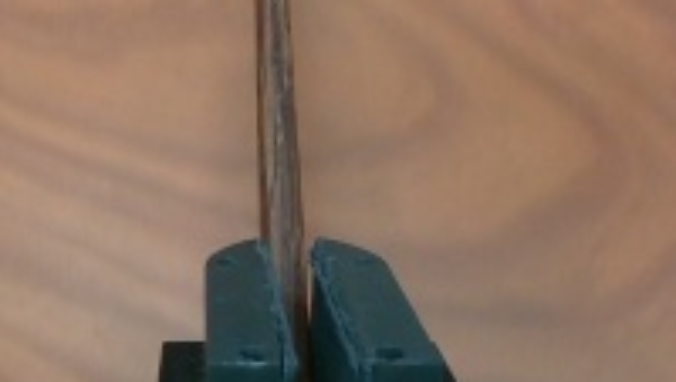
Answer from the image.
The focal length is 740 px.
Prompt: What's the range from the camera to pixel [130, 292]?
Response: 13.5 centimetres

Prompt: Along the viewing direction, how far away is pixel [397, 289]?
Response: 9.4 centimetres

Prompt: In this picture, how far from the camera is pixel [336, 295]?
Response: 9.2 centimetres

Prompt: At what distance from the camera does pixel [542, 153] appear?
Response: 15.5 centimetres

